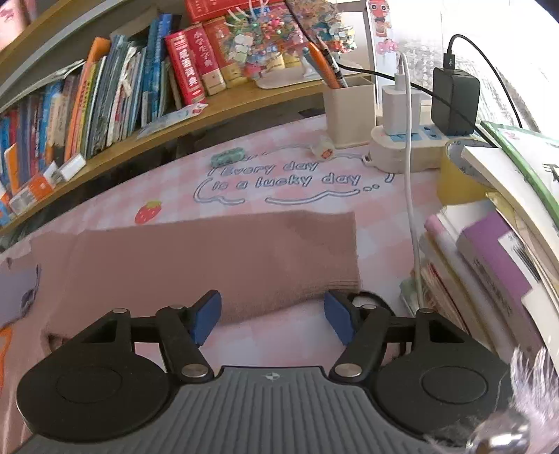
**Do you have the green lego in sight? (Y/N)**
N

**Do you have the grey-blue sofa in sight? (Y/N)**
N

